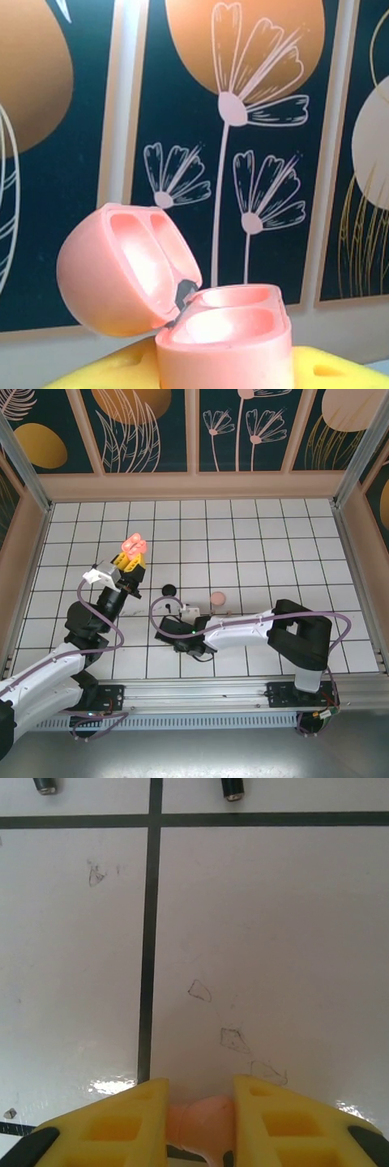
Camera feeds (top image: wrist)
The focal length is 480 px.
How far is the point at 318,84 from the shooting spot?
0.731 m

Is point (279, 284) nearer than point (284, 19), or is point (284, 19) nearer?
point (284, 19)

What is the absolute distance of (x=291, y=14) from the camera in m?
0.690

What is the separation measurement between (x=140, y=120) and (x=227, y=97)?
0.133 m

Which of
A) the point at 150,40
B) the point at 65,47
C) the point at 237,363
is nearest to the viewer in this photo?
the point at 237,363

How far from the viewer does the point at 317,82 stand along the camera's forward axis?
0.730 meters

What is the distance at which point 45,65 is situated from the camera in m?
0.552

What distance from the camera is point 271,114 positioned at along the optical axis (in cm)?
70.0

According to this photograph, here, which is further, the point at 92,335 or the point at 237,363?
the point at 92,335

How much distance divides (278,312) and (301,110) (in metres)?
0.678

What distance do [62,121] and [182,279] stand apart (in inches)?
20.05

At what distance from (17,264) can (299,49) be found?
492 mm

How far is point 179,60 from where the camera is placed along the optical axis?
0.623 metres

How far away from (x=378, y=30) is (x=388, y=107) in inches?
5.15

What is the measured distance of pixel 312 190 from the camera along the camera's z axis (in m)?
0.756

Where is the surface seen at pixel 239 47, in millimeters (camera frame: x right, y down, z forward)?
(64, -205, 660)

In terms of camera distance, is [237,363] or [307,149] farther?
[307,149]

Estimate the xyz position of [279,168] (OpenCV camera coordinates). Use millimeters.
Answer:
(130, -39, 720)

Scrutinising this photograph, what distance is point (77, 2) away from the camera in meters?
0.558

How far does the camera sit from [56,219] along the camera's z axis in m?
0.583

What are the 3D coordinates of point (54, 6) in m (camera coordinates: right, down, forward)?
(-0.158, -0.213, 0.548)

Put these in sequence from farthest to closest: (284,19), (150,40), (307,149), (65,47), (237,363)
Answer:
(307,149) > (284,19) > (150,40) > (65,47) > (237,363)

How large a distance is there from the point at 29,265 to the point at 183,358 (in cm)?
54.9
